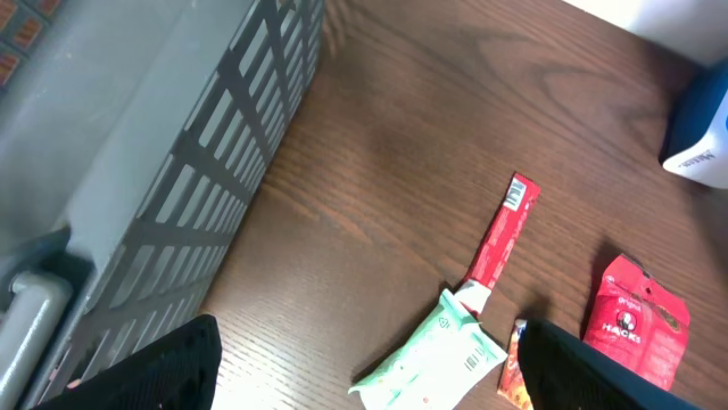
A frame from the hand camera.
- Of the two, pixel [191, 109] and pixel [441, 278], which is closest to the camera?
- pixel [191, 109]
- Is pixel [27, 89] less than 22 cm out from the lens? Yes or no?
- no
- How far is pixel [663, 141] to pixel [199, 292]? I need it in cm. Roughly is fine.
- 50 cm
